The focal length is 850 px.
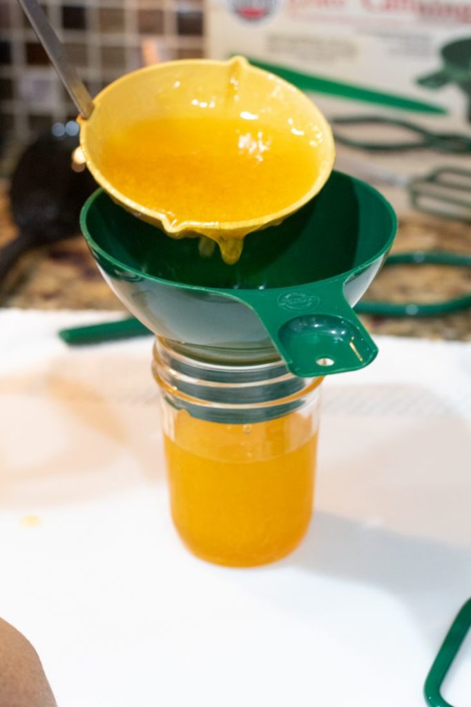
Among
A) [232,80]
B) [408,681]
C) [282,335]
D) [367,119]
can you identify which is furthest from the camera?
[367,119]

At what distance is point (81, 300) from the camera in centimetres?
79

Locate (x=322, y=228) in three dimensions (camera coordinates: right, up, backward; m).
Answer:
(0.05, 0.08, -0.52)

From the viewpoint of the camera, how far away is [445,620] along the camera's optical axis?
1.53 feet

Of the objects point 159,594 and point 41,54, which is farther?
point 41,54

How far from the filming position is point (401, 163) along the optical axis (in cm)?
87

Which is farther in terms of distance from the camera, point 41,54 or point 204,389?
point 41,54

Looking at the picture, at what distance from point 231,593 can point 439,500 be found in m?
0.16

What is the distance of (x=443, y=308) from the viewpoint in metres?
0.76

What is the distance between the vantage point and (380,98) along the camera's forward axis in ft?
2.78

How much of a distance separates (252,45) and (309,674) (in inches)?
24.8

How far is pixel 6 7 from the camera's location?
1.01 metres

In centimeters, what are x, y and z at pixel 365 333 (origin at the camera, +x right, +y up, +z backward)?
(6, 1, -36)

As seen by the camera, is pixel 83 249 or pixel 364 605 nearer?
pixel 364 605

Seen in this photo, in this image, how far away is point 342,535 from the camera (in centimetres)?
53

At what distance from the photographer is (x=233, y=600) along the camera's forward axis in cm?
48

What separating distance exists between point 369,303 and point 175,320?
0.39 metres

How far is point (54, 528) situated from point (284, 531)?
14cm

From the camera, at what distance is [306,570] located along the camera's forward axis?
51cm

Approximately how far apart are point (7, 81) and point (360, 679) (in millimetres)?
887

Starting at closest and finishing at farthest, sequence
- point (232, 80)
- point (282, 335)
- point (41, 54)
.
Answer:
point (282, 335) → point (232, 80) → point (41, 54)

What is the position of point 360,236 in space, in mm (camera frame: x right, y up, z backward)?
(72, 67, -488)

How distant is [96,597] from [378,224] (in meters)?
0.26
